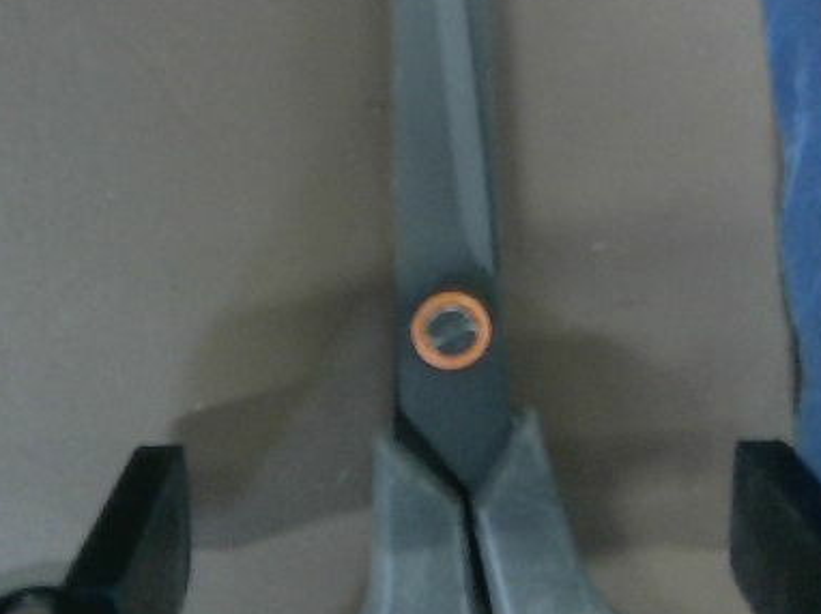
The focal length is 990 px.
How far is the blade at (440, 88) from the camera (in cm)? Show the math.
Actual span: about 1.3 cm
Edge pixels: (393, 91), (488, 87)
Span in pixels = sqrt((488 - 393)^2 + (91 - 87)^2) = 95 px
Depth = focal length * actual span / span in pixels = 990 * 1.3 / 95 = 13.5 cm
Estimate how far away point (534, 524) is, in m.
0.142
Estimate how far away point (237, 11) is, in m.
0.137
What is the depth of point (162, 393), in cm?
14.7
